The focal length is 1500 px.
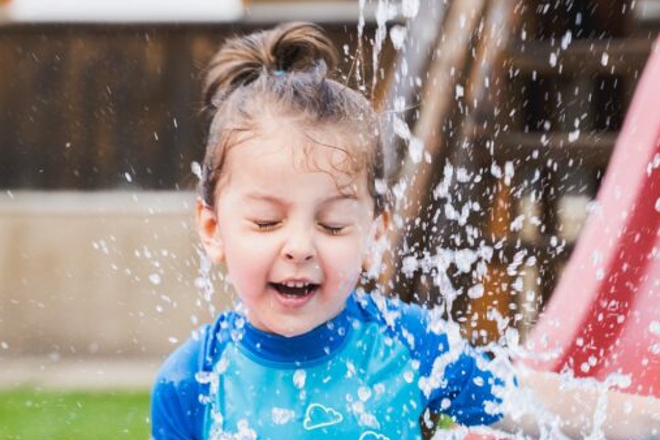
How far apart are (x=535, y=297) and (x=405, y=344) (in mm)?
3423

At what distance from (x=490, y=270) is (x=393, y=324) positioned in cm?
297

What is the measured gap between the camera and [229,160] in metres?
2.33

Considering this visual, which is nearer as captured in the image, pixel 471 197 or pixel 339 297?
pixel 339 297

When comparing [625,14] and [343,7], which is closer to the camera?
[625,14]

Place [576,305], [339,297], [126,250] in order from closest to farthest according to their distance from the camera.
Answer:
[339,297] → [576,305] → [126,250]

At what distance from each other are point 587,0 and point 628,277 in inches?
77.2

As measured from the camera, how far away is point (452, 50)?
5110 mm

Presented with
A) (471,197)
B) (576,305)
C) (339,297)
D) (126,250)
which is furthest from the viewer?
(126,250)

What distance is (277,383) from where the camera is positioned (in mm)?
2390

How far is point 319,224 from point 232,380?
0.32 metres

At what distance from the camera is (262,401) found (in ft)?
7.79

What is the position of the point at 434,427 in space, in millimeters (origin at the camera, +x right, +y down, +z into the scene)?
(192, 384, 2758)

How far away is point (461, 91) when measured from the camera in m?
5.18

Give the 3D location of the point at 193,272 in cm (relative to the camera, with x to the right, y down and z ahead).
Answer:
(-69, 27, 762)

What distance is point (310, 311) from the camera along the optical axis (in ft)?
7.60

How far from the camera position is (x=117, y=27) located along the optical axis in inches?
315

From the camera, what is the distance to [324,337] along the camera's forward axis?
241 cm

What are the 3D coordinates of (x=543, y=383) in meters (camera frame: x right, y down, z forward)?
(0.37, 0.28, 2.55)

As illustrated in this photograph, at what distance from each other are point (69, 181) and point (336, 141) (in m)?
5.88

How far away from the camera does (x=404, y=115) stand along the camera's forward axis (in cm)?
505

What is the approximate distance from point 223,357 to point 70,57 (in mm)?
5815

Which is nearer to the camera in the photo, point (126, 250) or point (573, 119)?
point (573, 119)
